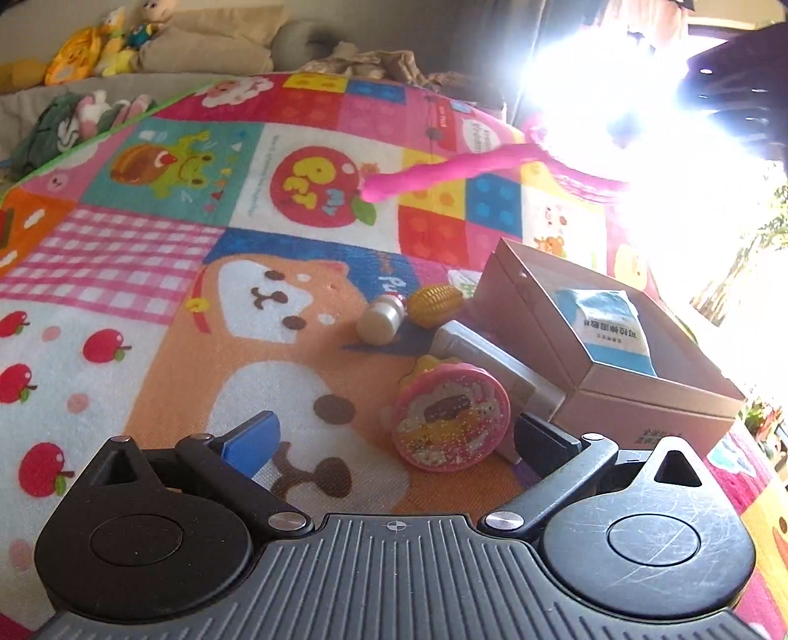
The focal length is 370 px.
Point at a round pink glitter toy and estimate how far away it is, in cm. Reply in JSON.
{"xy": [451, 416], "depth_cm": 16.5}
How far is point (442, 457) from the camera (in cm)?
17.0
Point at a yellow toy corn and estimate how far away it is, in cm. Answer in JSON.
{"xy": [436, 303], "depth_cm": 27.3}
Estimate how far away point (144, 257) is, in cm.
25.8
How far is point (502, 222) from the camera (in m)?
0.522
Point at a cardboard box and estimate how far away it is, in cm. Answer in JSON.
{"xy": [640, 394], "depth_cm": 17.6}
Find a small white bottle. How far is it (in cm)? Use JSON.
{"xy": [382, 320], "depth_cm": 24.0}
